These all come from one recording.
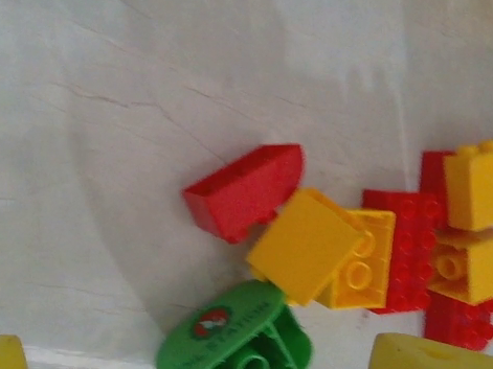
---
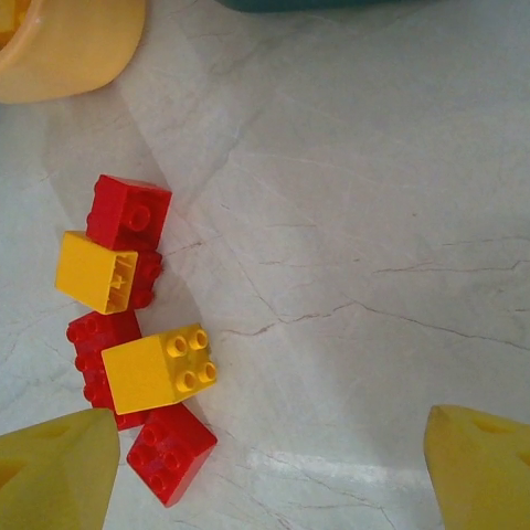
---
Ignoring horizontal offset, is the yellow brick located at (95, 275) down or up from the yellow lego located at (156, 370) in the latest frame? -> Up
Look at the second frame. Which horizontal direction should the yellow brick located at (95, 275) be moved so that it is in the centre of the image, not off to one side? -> Right
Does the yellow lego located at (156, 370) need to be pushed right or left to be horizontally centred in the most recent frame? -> Right
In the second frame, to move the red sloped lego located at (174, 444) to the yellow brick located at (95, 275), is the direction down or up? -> Up
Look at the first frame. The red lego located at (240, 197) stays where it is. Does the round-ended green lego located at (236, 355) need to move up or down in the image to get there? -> Up
